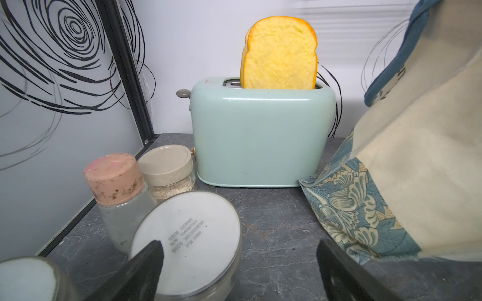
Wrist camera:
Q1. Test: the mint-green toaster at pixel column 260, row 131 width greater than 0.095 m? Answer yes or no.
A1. Yes.

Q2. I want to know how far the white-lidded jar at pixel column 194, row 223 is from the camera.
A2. 0.140 m.

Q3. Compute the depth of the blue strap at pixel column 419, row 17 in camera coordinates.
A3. 0.177 m.

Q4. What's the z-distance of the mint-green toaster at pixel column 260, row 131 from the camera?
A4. 0.243 m.

